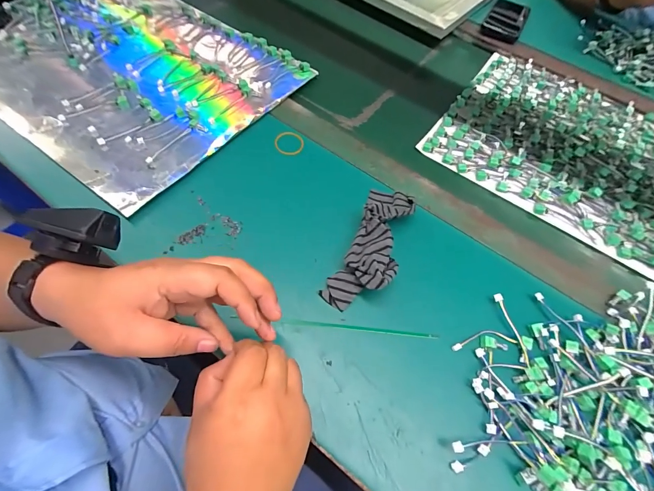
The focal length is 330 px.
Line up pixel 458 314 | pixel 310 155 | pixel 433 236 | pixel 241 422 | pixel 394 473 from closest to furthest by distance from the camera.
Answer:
pixel 241 422 → pixel 394 473 → pixel 458 314 → pixel 433 236 → pixel 310 155

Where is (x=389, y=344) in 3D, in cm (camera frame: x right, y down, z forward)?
(6.8, 10.6, 35.4)

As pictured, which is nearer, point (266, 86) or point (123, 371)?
point (123, 371)

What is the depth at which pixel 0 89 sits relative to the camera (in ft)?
1.623

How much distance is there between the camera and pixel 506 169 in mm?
491

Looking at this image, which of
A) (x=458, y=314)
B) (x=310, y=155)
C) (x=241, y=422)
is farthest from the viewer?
(x=310, y=155)

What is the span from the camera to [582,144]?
0.528 meters

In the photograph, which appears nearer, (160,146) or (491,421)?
(491,421)

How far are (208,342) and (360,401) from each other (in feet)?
0.553

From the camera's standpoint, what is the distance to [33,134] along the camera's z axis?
455 mm

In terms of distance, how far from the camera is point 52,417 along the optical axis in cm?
26.1

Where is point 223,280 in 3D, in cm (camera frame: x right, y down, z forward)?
(-7.0, 2.4, 22.2)

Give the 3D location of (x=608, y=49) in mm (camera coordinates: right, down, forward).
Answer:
(561, -392, 655)

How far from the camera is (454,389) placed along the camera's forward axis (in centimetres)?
33.8

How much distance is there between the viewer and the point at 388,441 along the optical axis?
31.1cm

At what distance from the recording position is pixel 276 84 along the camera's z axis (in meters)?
0.538

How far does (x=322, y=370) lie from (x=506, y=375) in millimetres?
193

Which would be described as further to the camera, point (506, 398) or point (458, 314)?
point (458, 314)

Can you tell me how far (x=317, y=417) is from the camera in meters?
0.314

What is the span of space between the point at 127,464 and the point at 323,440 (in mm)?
179

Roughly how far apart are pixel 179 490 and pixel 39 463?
0.155 metres

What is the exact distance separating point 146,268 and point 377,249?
0.230 metres

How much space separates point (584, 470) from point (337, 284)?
0.932 feet
